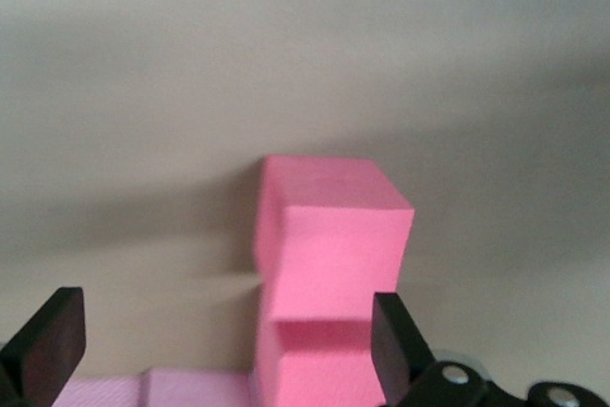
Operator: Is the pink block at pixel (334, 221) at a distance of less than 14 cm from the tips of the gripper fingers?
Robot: Yep.
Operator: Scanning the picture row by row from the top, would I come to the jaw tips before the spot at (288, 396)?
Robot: Yep.
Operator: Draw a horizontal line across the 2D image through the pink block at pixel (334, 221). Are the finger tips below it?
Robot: Yep.
